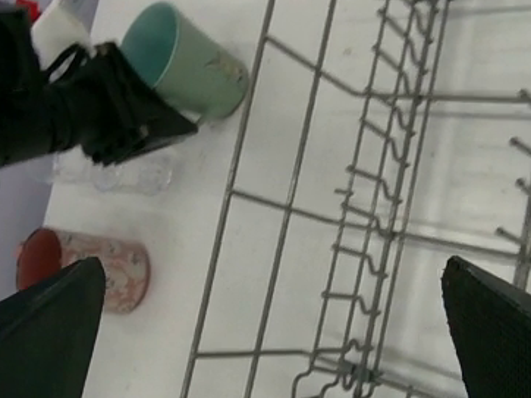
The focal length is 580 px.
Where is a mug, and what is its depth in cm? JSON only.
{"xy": [185, 63], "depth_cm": 54.2}
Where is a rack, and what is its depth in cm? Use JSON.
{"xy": [483, 157], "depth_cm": 45.2}
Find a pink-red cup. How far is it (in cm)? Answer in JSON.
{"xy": [125, 272], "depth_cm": 63.0}
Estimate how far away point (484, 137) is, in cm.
45.4
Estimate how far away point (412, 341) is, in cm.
45.8
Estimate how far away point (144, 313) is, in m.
0.660
